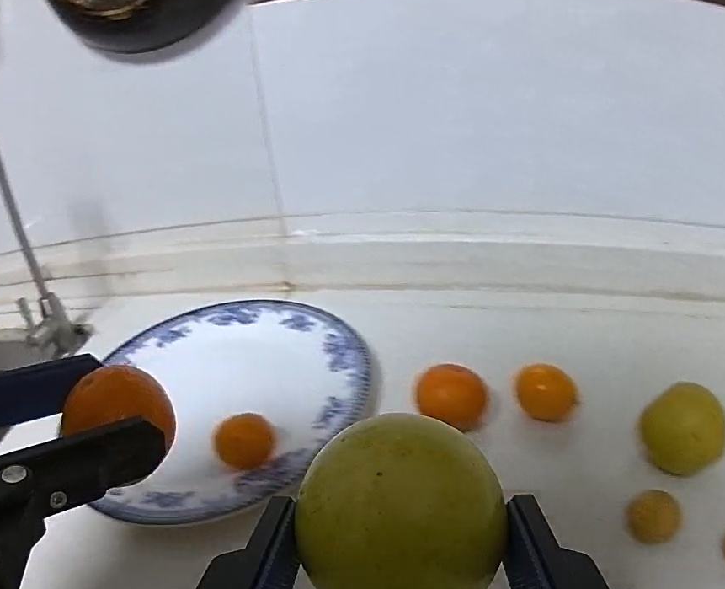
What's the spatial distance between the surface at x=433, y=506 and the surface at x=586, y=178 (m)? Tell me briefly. About 0.33 metres apart.
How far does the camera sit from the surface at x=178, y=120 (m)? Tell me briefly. Maybe 0.40 metres.
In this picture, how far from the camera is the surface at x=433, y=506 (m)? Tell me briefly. I'd say 0.09 metres.
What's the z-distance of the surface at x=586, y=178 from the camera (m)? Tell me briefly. Roughly 0.36 metres.
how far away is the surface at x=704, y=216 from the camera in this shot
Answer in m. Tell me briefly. It's about 0.34 metres away.
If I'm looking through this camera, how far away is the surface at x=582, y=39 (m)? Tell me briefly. 0.31 metres.
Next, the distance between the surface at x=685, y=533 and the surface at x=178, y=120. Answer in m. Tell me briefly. Just about 0.46 metres.
